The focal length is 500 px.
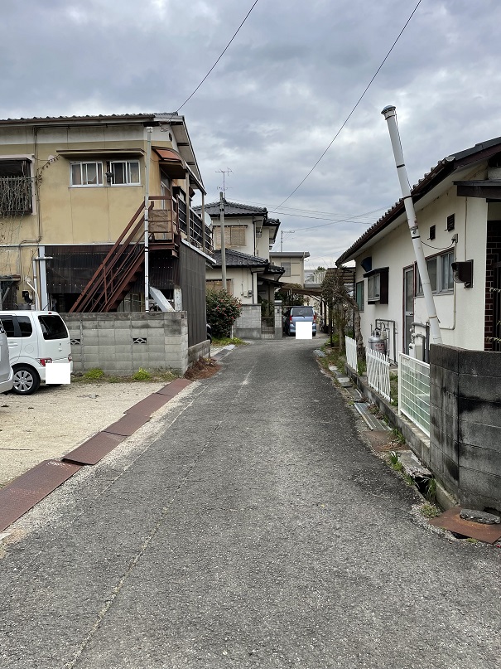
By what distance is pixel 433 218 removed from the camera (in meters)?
8.23

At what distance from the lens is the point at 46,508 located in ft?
14.3

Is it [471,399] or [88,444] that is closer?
[471,399]

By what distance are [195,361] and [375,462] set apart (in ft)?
28.1

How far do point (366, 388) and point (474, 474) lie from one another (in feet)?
16.9

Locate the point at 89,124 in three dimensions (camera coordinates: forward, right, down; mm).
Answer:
(12883, -4167, -5434)

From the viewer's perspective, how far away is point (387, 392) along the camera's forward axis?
7625mm

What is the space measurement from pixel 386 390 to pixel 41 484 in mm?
5034

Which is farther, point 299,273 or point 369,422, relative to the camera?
point 299,273

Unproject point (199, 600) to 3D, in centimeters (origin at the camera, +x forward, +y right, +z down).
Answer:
(288, -29, 154)

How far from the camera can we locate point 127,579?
10.3ft

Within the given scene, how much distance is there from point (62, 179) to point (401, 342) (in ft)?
31.3

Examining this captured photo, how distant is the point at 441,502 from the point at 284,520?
137 centimetres

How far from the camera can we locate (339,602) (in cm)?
285

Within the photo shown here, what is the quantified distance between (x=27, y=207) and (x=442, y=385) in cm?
1206

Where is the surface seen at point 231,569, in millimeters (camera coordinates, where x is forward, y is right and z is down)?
(3217, -123, 1523)

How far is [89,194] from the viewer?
1305 centimetres

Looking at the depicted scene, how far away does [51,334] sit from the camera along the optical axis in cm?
989

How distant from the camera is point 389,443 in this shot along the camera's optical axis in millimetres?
6074

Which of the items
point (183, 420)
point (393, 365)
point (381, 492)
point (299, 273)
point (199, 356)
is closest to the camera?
point (381, 492)

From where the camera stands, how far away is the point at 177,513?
415 cm

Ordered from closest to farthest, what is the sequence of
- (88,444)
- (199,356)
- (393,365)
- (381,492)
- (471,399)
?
(471,399), (381,492), (88,444), (393,365), (199,356)

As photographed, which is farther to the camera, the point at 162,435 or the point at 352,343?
the point at 352,343
